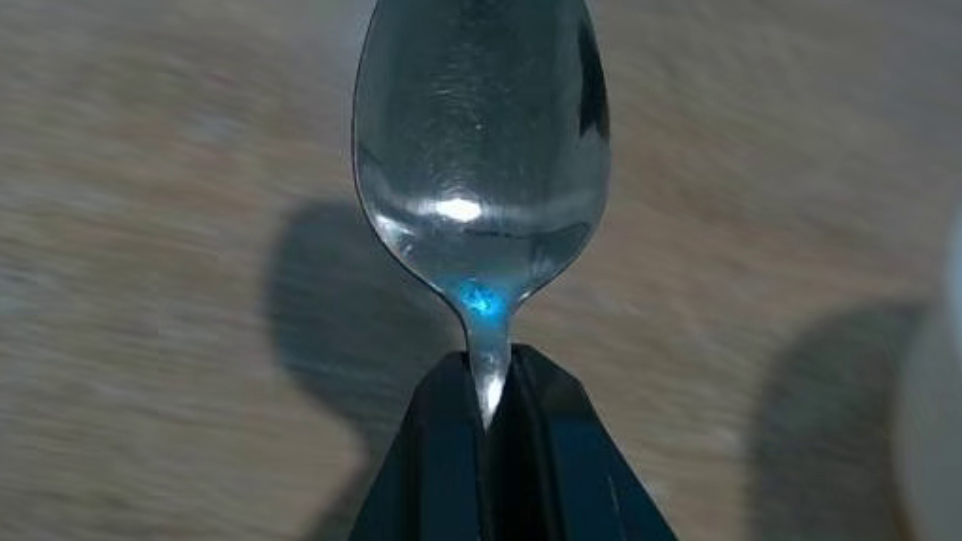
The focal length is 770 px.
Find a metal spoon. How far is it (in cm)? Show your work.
Position in the image: (483, 98)
Endpoints: (353, 134), (608, 134)
Span in the image = 608 - 353 = 255 px
True span ≈ 4.0 cm
Distance from the camera = focal length * true span / span in the image = 770 * 4.0 / 255 = 12.1 cm
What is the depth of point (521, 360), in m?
0.100
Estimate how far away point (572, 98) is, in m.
0.119
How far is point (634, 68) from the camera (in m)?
0.229
